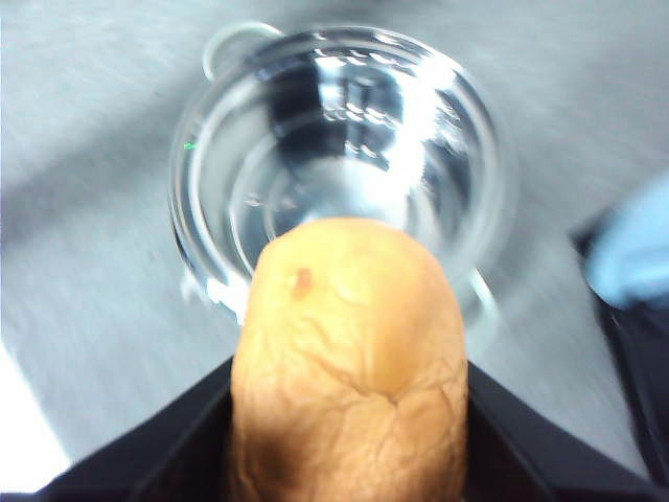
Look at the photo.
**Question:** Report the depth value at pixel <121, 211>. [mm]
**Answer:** Roughly 467 mm

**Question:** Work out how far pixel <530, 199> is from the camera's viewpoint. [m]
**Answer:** Roughly 0.469 m

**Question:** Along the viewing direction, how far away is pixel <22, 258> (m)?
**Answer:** Roughly 0.455 m

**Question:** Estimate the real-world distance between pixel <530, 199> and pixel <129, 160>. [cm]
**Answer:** Roughly 40.4 cm

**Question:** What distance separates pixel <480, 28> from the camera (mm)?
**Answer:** Roughly 520 mm

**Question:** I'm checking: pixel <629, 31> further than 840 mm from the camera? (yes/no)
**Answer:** No

